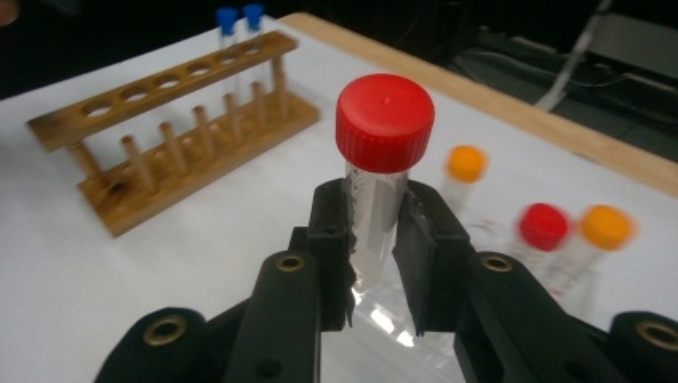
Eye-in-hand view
<question>how wide the red cap at (384, 104) is?</question>
<answer>approx. 1.5 cm</answer>
<question>Depth-wise, which is further back, the red cap at (384, 104) or the orange cap at (606, 222)?</question>
<answer>the orange cap</answer>
